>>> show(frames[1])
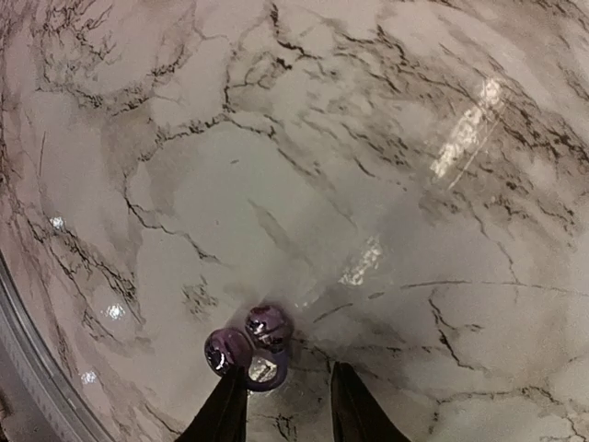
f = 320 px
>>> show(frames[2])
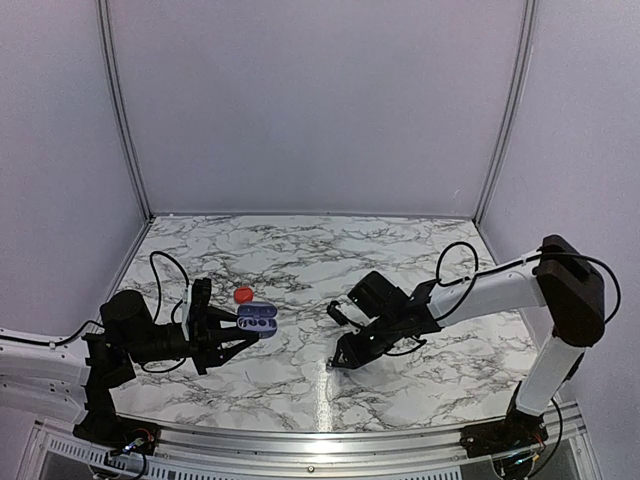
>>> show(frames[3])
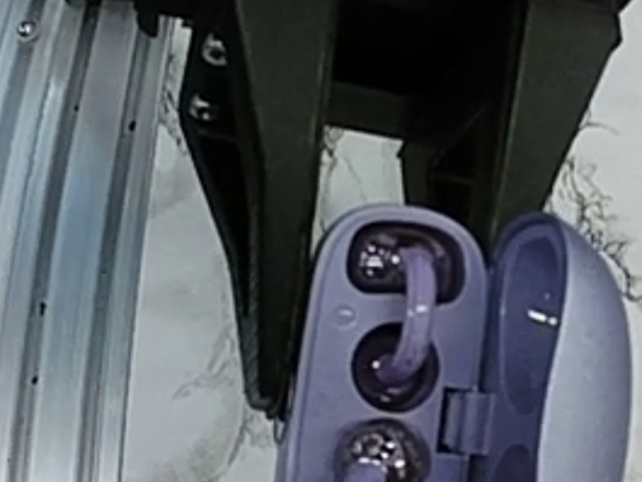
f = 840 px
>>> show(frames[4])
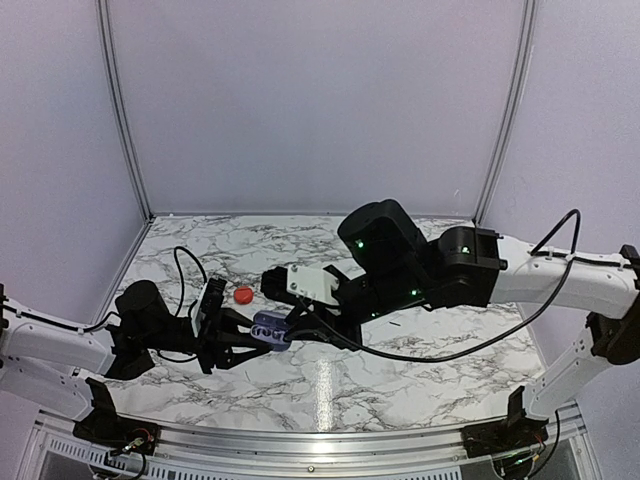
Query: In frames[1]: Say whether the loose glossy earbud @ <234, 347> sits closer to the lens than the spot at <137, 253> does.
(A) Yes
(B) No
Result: A
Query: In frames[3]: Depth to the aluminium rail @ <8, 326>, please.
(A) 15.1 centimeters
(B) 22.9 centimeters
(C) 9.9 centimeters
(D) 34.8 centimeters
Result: D
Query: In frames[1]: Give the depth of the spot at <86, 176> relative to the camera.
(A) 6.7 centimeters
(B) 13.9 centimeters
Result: B
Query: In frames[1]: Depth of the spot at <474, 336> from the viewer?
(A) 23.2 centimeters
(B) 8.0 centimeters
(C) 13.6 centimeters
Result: B
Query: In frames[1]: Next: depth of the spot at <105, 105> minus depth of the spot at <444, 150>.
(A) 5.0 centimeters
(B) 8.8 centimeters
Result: A
